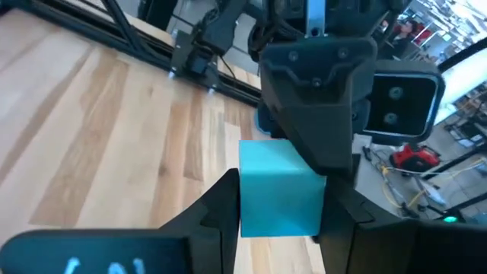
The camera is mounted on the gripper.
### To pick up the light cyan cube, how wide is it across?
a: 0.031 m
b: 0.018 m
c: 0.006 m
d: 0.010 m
a: 0.031 m

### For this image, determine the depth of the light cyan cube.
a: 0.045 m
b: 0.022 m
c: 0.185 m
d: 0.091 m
d: 0.091 m

